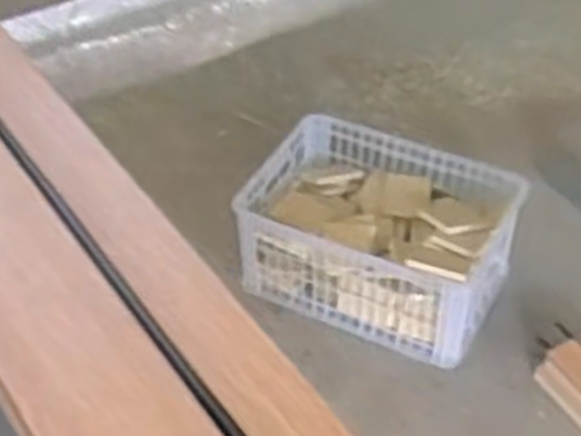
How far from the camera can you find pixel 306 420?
37.1cm

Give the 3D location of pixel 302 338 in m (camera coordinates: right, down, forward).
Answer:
(0.020, 0.212, 1.743)

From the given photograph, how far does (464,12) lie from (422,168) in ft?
2.549

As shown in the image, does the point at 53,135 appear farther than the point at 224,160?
No

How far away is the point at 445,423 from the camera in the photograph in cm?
154.4

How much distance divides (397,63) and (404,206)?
0.584 metres

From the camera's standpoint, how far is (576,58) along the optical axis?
2.388 metres

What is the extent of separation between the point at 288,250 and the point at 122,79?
0.911m

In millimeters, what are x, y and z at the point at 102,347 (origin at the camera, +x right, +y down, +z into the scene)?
(-73, 50, 382)

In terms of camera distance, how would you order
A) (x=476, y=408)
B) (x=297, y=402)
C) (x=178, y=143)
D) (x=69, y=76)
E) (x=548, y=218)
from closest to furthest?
(x=297, y=402) < (x=69, y=76) < (x=476, y=408) < (x=548, y=218) < (x=178, y=143)

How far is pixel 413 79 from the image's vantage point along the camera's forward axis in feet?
7.382

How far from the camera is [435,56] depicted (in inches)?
90.29

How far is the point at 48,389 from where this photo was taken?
36.5cm

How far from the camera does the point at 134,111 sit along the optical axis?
6.846 ft

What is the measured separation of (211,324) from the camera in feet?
1.326

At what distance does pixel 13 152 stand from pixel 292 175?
1.335m

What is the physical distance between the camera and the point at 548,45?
2391 mm

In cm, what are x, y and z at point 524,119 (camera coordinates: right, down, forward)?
(50.5, -21.3, 214.2)

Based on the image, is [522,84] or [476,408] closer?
[476,408]

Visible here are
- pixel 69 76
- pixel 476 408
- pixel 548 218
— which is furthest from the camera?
pixel 548 218

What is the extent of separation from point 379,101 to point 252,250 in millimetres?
673

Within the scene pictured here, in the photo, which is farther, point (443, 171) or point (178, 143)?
point (178, 143)
